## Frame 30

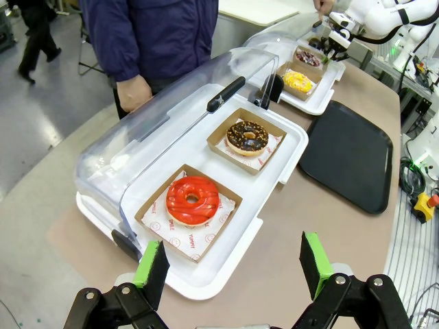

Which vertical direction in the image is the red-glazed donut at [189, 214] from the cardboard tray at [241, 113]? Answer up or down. down
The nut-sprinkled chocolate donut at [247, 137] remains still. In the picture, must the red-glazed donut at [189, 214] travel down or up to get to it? up
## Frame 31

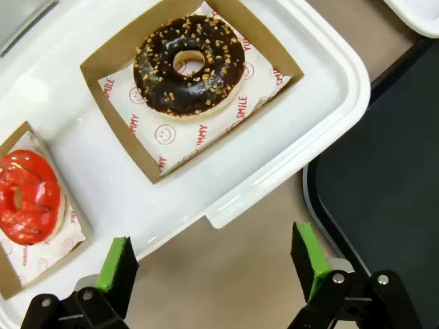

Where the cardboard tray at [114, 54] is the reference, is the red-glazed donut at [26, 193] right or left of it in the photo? left
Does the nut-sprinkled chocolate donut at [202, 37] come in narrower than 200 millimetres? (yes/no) yes
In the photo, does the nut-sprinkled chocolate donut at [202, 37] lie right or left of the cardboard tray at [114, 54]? right
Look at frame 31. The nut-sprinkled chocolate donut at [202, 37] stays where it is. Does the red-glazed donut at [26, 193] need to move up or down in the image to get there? up
